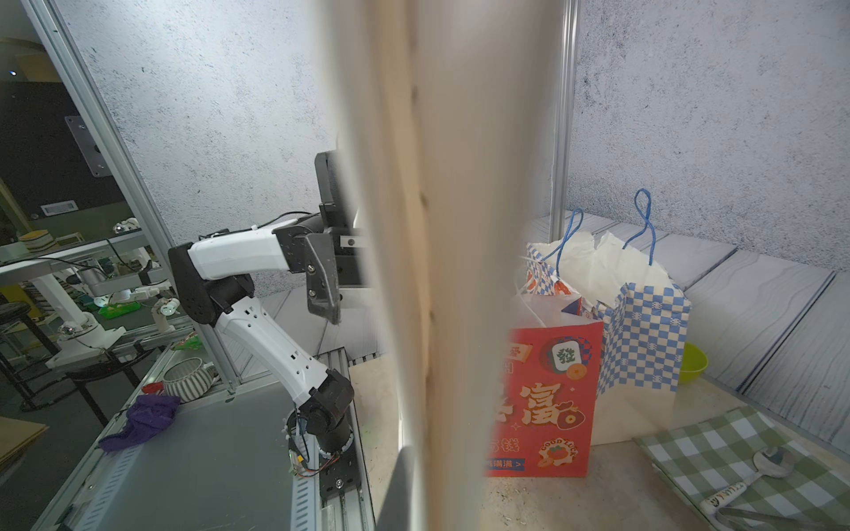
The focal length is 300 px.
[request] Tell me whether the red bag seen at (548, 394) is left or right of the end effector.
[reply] Right
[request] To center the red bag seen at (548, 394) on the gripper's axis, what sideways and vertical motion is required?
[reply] 7.1 inches right, 9.3 inches down
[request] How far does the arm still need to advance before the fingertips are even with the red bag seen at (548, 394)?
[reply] 9.9 inches
